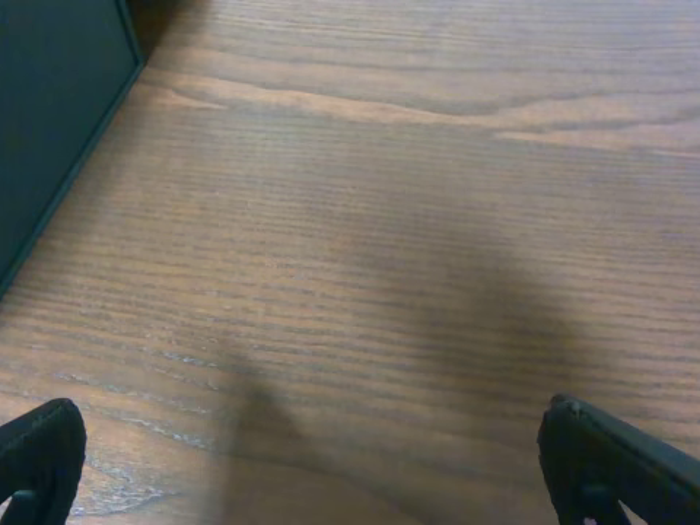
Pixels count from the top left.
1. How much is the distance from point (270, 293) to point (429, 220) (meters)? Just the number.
0.08
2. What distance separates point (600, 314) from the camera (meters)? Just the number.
0.19
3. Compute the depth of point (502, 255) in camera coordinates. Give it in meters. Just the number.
0.20
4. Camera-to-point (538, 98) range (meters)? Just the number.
0.26
